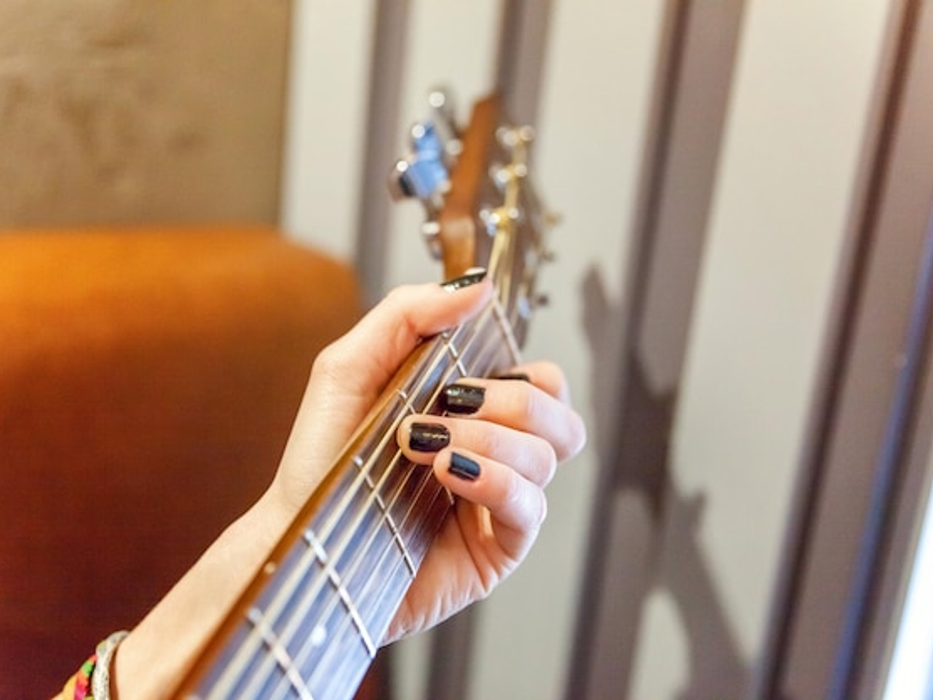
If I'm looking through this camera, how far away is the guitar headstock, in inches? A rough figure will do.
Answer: Close to 27 in.
